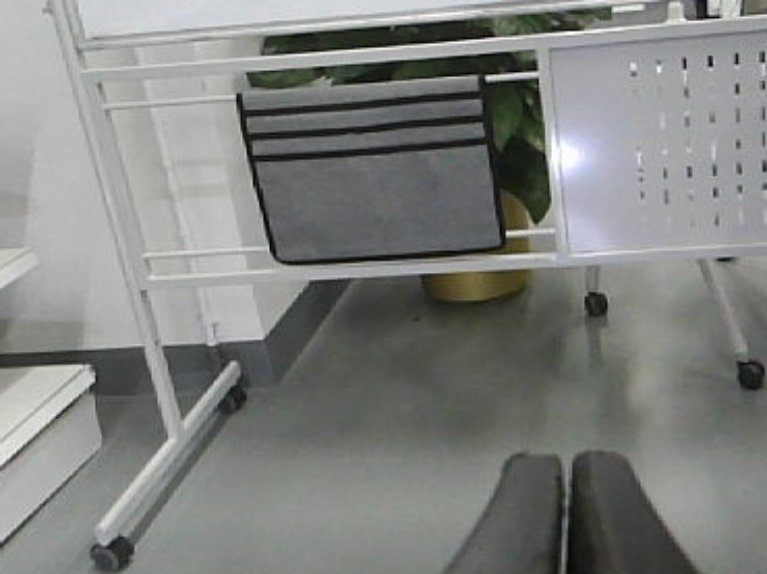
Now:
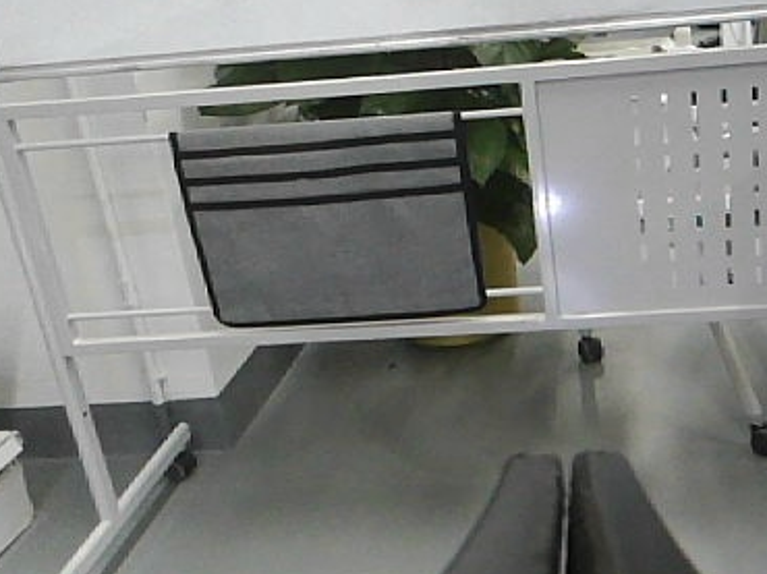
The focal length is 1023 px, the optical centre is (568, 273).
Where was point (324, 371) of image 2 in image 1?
[356, 323]
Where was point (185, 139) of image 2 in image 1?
[249, 99]
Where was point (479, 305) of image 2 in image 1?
[500, 245]
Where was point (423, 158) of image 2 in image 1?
[453, 115]
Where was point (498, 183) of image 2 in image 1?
[514, 149]
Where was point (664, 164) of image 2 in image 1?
[659, 121]
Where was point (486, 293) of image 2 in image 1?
[505, 234]
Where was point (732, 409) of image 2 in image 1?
[723, 350]
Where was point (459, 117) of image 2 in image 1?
[483, 80]
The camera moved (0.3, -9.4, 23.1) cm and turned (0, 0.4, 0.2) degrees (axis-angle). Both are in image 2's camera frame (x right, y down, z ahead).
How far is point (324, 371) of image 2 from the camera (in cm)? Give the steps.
Same point in image 1: (356, 323)
Lens distortion: small
Without the rotation = (356, 323) rotated by (0, -0.4, -0.2) degrees = (349, 324)
Shift in y = 324 − 371 = -47 px
Pixels from centre = 324 − 273 = 51 px
Depth = (focal length × move down − pixels from centre × move ahead) ÷ shift = (1023 × (-9.4) − 51 × 23.1) ÷ (-47) = (-9616.2 − 1178.1) ÷ (-47) = -10794.3 ÷ (-47) = 229.7 cm
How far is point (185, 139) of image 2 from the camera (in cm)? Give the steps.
Same point in image 1: (249, 99)
Lens distortion: small
Without the rotation = (249, 99) rotated by (0, -0.4, -0.2) degrees = (241, 100)
Shift in x = 241 − 185 = 56 px
Pixels from centre = 241 − 568 = -327 px
Depth = (focal length × move right − pixels from centre × move ahead) ÷ shift = (1023 × 0.3 − (-327) × 23.1) ÷ 56 = (306.9 − (-7553.7)) ÷ 56 = 7860.6 ÷ 56 = 140.4 cm
